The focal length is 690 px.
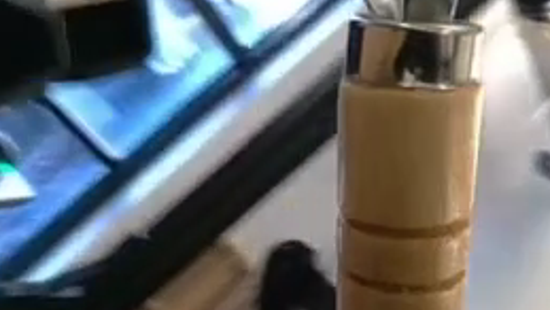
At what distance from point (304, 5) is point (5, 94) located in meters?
3.518

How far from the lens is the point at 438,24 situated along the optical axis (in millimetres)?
85

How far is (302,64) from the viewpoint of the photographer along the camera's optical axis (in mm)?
3433

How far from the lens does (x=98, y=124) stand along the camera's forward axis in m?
3.480

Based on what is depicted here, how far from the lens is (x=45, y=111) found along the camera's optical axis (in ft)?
11.316

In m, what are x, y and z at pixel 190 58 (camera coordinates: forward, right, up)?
(3.532, -0.414, 0.470)

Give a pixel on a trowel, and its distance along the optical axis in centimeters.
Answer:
[404, 270], 8.4 centimeters

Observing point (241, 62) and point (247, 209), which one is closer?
point (247, 209)

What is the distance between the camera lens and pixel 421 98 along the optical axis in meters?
0.080

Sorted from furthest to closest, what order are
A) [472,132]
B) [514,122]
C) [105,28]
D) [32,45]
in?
[514,122], [105,28], [32,45], [472,132]

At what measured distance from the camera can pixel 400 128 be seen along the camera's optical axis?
3.20 inches

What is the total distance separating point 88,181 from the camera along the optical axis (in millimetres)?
3502

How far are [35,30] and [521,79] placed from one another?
353.2cm

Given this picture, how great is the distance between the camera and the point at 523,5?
3153mm

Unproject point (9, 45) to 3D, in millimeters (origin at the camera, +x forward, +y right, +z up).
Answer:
(157, -57, 23)

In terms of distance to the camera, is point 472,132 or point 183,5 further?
point 183,5

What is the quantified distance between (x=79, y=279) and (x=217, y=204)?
0.357 feet

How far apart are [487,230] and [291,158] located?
9.941 feet
